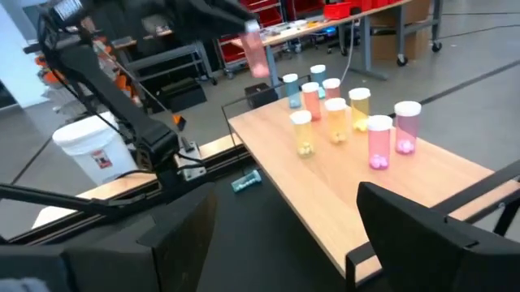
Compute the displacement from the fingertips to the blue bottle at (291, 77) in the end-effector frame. Right by 4.4 cm / up by 0.6 cm / forward by 40.2 cm
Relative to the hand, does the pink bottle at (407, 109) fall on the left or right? Right
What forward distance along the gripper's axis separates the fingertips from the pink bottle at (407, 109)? Roughly 19.9 cm
